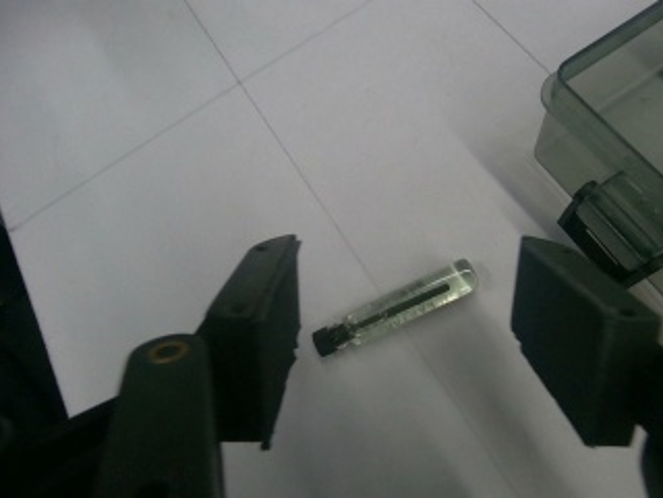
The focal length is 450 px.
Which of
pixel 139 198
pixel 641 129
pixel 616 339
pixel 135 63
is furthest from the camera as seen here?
pixel 135 63

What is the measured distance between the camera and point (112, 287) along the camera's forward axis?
0.546ft

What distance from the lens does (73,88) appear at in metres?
0.20

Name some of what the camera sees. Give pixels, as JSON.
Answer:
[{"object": "small clear glass vial", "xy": [398, 310]}]

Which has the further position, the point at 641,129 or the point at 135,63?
the point at 135,63

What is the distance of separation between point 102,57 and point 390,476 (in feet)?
0.67

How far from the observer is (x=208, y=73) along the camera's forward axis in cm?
18.7

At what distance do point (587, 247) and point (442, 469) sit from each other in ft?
0.25

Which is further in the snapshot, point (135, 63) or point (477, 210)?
point (135, 63)

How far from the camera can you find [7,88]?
0.21 metres

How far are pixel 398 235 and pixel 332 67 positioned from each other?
7.4 centimetres

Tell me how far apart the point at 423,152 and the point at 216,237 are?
79 mm

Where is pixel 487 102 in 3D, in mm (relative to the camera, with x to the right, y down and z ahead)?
(55, -52, 155)

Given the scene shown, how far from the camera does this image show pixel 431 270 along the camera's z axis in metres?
0.14

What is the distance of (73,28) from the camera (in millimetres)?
212

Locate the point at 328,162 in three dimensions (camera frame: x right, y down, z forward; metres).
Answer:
(-0.001, -0.031, 0.162)

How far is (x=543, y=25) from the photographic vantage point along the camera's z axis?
159 mm

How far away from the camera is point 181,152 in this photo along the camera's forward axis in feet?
0.58
